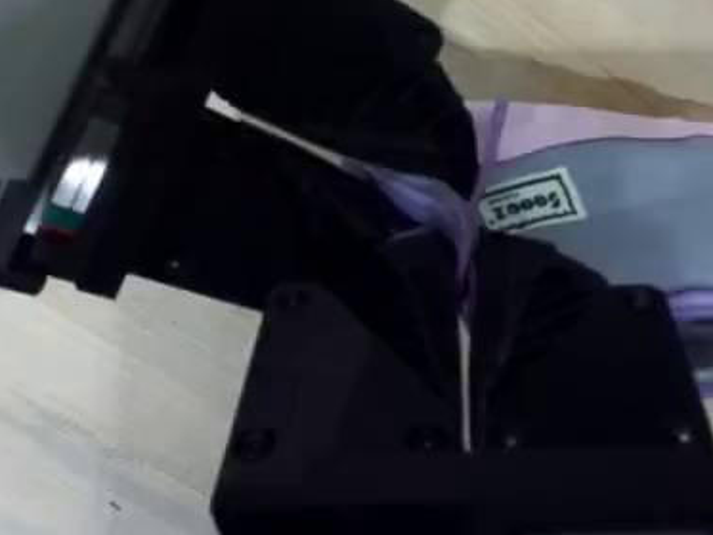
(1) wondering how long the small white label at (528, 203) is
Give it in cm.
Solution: 3.1 centimetres
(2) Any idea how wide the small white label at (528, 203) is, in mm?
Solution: 16 millimetres
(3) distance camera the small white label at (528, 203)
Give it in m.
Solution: 0.213 metres
